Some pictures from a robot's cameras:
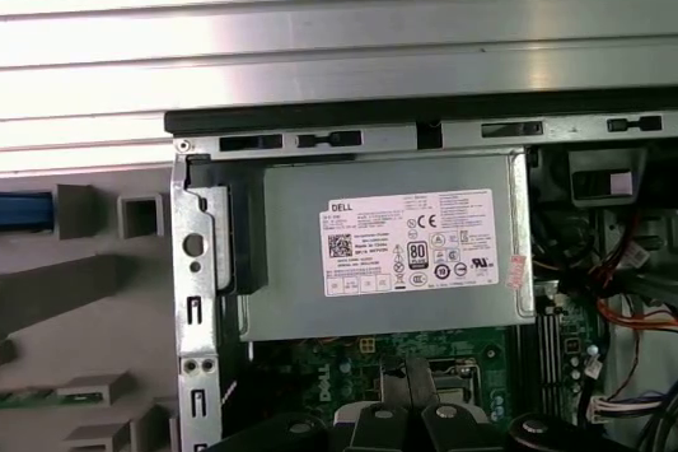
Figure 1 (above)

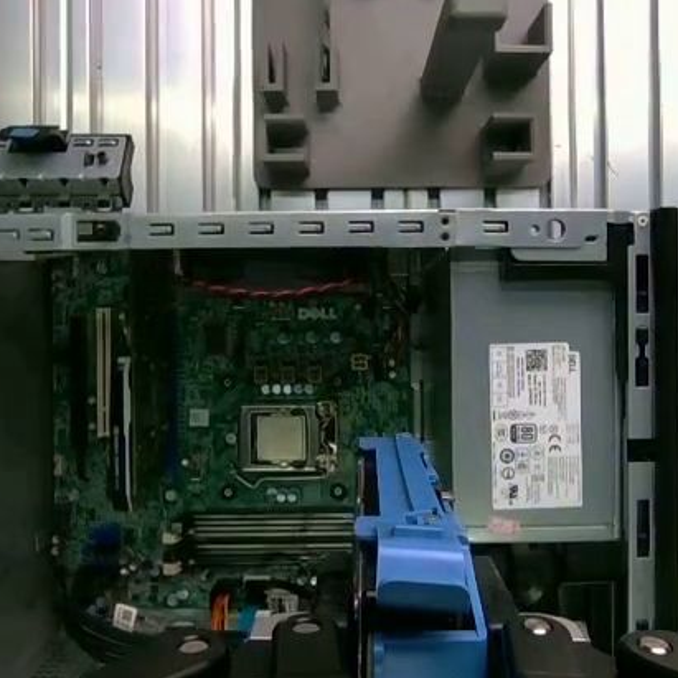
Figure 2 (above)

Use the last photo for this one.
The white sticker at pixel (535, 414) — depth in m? Roughly 0.305 m.
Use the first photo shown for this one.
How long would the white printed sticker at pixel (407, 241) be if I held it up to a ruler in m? Roughly 0.078 m.
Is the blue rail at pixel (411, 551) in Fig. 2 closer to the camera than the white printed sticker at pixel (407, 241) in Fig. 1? Yes.
